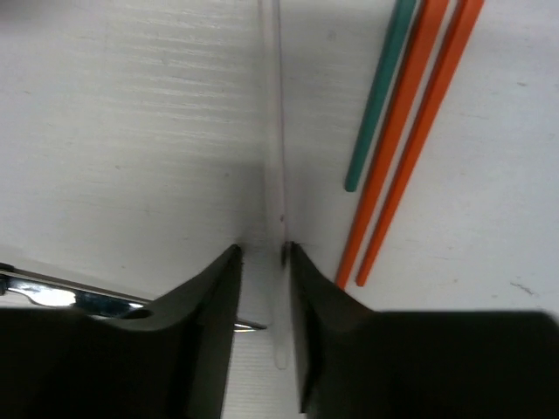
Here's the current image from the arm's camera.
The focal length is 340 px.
Please compute the straight-line distance between the green chopstick at (380, 97) and the white chopstick at (272, 131). Answer in cm.
3.8 cm
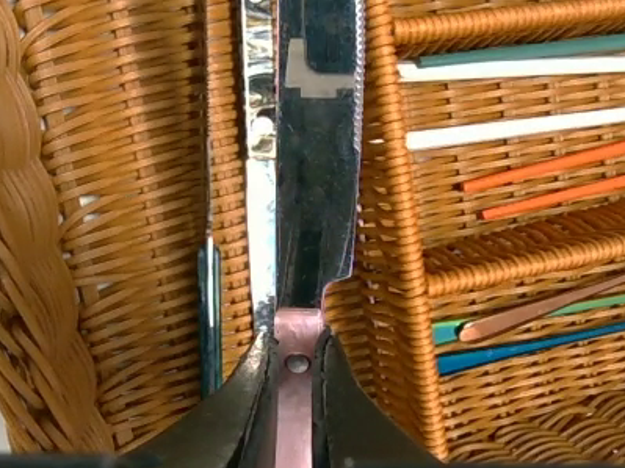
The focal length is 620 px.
Please compute the straight-line distance between the pink handle at (295, 439) and the surface at (545, 194). Answer in cm.
19.1 cm
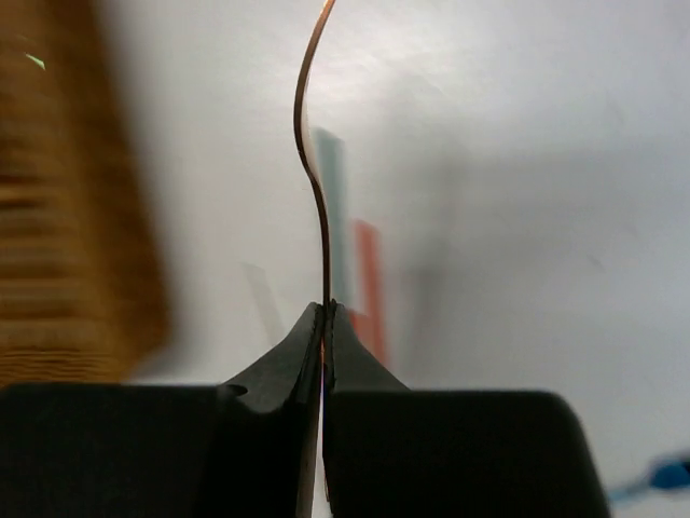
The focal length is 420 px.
Please compute the straight-line distance between the blue-handled fork at (663, 474) and the green chopstick at (329, 183). Answer in cm.
25.1 cm
